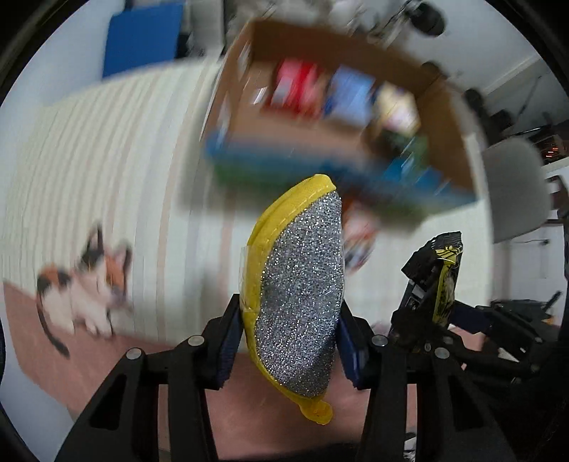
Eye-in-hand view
What is the depth value of the white ribbed cloth @ x=107, y=171 (cm)? No need to be exact.
29 cm
How far is the spot at x=182, y=86 from where the picture was taken (cm)? No need to be exact.
33 cm
Distance of the yellow-edged silver scouring sponge @ x=302, y=295 from camera < 4.7 cm? True or false?
false
For this image, is the spot at x=124, y=145 less than 20 cm away from the camera? True or false?
false
How much more remote from the camera is the spot at x=324, y=129 than the spot at x=318, y=220 (cm)? No need to be exact.
21 cm
